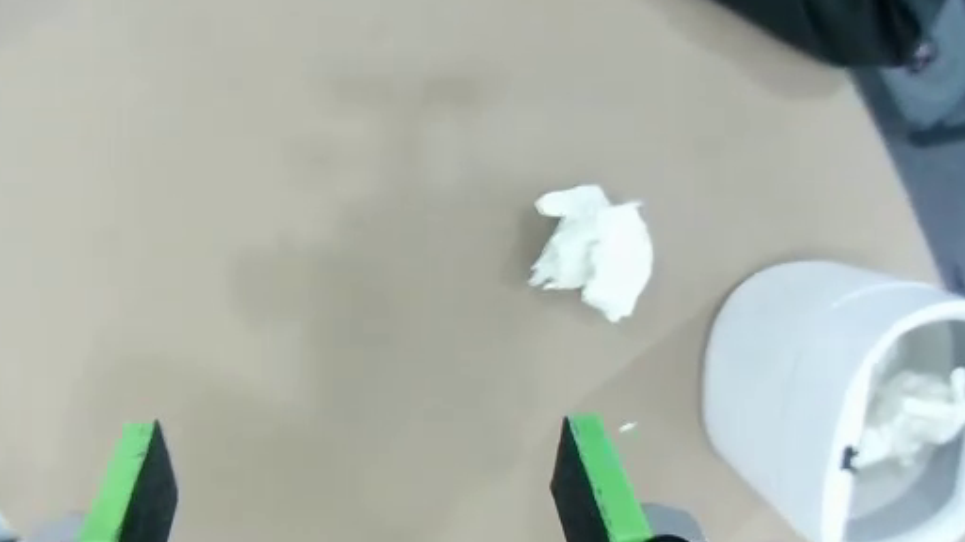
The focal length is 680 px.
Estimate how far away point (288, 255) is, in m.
0.35
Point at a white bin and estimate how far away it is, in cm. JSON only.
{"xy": [800, 373], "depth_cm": 27.5}
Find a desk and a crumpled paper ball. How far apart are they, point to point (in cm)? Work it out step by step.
Desk: at (200, 145), depth ≈ 34.0 cm
Crumpled paper ball: at (593, 253), depth ≈ 35.5 cm
Difference across the image ≈ 21.4 cm
Depth difference = 35.5 - 34.0 = 1.5 cm
Straight-line distance = √(difference across the image² + depth difference²) = √(21.4² + 1.5²) = 21.5 cm
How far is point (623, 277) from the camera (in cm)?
35.9
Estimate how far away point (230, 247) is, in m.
0.35
